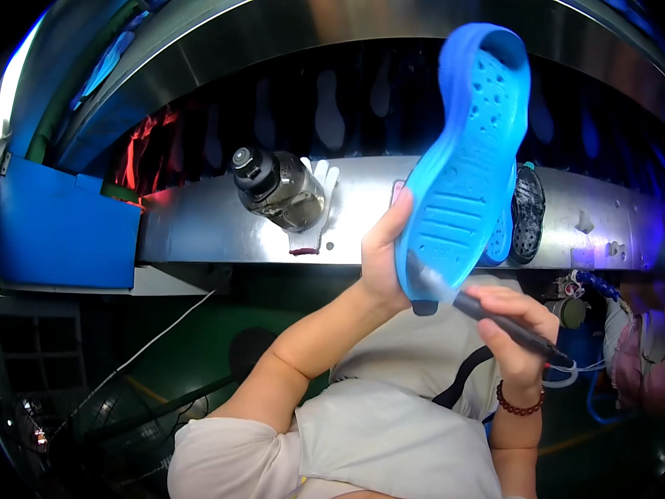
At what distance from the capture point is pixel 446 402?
292 millimetres

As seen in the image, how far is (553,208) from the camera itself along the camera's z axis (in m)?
0.43

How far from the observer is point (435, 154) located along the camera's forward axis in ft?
0.57

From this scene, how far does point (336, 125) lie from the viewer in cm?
58.3

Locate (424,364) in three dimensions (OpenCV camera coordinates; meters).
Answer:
(0.137, 0.171, 0.336)

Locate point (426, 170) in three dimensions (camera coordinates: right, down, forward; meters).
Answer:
(0.070, -0.060, 0.176)

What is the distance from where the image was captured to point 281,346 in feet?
0.98

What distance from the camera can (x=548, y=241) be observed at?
400 mm

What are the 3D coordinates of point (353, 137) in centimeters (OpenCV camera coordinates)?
(5.0, -28.1, 59.8)

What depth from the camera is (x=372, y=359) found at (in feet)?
1.21

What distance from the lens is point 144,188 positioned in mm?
818

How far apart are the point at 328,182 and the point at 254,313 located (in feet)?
4.18

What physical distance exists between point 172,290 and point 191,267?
0.445 ft

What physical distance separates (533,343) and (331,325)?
0.19 meters

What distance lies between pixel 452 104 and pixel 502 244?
0.36m

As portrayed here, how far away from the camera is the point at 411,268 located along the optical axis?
194 millimetres
